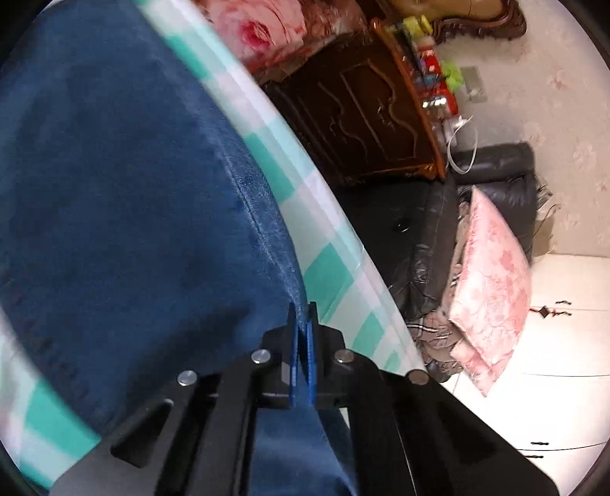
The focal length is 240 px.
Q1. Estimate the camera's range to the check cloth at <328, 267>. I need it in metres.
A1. ~0.215 metres

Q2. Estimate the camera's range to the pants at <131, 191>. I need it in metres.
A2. ~0.102 metres

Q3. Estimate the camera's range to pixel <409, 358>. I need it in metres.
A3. ~0.376 metres

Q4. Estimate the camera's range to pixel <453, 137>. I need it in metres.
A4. ~0.727 metres

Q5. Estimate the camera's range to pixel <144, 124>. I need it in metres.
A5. ~0.100 metres

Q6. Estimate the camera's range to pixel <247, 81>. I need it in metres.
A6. ~0.150 metres

